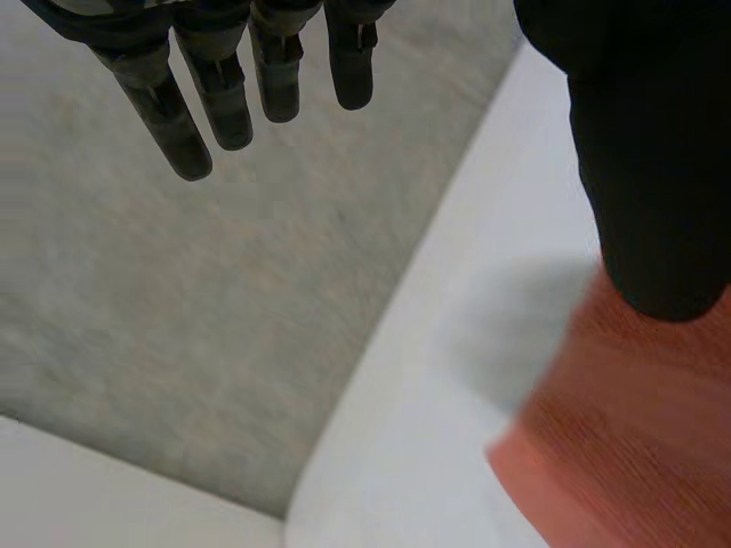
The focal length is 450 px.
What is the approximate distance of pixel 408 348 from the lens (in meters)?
0.406

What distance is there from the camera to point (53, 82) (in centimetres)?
46.0

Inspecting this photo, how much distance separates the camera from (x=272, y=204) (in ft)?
1.675

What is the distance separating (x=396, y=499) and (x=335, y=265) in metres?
0.293

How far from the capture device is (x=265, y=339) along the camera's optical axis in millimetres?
524

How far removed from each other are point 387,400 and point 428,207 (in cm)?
25.1

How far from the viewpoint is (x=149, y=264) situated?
0.494 meters

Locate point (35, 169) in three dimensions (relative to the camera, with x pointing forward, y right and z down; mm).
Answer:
(466, -347, -114)

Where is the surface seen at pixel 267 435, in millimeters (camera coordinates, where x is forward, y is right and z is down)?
(536, -118, 189)

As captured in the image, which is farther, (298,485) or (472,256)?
(298,485)

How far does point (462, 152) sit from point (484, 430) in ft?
1.266

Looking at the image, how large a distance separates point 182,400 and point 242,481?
123 millimetres

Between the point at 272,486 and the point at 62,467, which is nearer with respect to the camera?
the point at 62,467

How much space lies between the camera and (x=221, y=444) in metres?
0.527

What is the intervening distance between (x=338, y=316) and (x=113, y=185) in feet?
0.938

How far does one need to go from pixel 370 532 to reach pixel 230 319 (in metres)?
0.294

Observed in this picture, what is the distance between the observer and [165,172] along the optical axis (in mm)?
488

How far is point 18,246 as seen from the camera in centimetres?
47.0

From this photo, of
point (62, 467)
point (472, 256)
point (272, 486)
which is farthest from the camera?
point (272, 486)

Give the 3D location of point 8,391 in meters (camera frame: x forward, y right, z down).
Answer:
(0.482, -0.388, 0.123)

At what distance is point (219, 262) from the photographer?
50.7cm

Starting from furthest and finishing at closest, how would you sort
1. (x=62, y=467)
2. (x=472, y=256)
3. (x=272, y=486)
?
(x=272, y=486) > (x=62, y=467) > (x=472, y=256)
